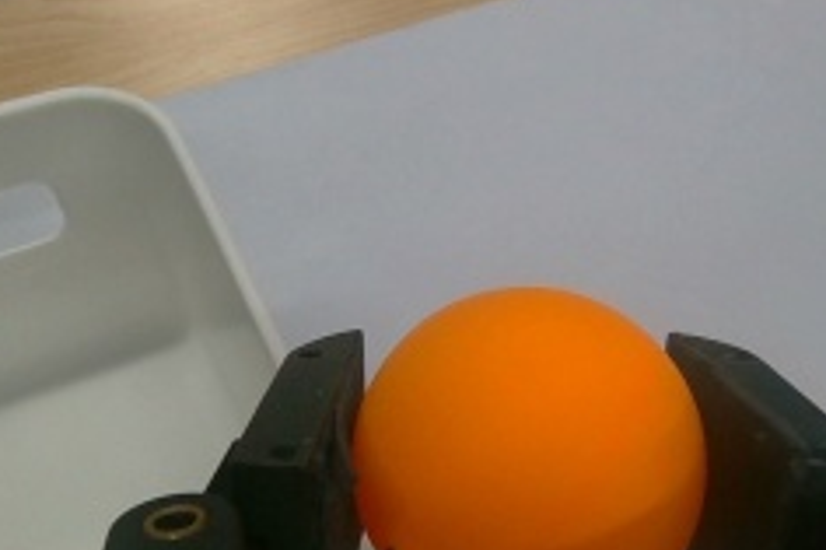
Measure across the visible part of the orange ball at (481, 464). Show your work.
Physical size ≈ 4.0 cm
Endpoints: (355, 464), (705, 464)
Size in pixels = 705 - 355 = 350 px
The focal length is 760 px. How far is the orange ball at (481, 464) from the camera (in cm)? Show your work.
Depth = focal length × physical size / size in pixels = 760 × 4.0 / 350 = 8.7 cm
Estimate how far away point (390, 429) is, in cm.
8.6
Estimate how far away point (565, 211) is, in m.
0.300
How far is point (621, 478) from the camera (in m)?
0.079
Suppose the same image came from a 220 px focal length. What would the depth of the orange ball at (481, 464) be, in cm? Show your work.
Depth = focal length × physical size / size in pixels = 220 × 4.0 / 350 = 2.5 cm
